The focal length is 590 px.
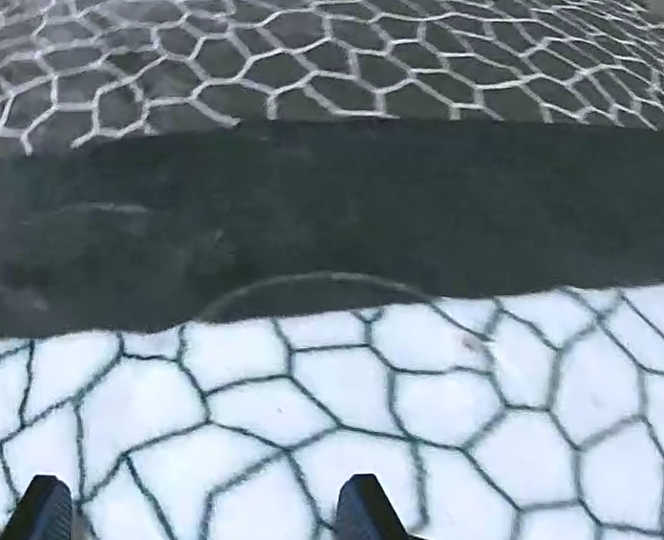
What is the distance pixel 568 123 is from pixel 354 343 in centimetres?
16.8

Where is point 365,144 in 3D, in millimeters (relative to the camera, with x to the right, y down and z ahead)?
(14, -47, 222)

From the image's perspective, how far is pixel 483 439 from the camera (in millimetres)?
147

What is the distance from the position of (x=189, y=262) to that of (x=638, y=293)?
0.507 ft

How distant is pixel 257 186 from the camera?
0.199 m

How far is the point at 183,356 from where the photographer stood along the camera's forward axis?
0.152 meters

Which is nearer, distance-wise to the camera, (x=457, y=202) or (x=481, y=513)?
(x=481, y=513)

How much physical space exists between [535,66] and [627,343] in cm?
17.3

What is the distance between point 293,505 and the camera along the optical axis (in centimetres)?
12.9

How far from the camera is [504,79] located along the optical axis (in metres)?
0.273

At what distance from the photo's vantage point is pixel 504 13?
33.3 centimetres

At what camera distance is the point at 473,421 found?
5.92 inches

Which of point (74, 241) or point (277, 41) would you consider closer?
point (74, 241)

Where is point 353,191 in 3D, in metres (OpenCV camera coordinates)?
(0.008, -0.027, 0.203)

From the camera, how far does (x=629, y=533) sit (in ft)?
0.439

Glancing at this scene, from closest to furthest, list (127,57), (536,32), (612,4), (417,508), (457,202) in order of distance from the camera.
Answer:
(417,508) < (457,202) < (127,57) < (536,32) < (612,4)

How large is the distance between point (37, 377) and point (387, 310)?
10.0cm

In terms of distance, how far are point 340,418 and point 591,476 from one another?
0.238 ft

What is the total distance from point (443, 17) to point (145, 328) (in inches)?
9.99

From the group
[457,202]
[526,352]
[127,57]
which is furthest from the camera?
[127,57]

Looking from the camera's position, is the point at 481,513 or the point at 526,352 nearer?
the point at 481,513

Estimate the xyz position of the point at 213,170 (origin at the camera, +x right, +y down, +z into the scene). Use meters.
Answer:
(-0.040, -0.035, 0.202)

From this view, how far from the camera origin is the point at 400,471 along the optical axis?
13.9 centimetres
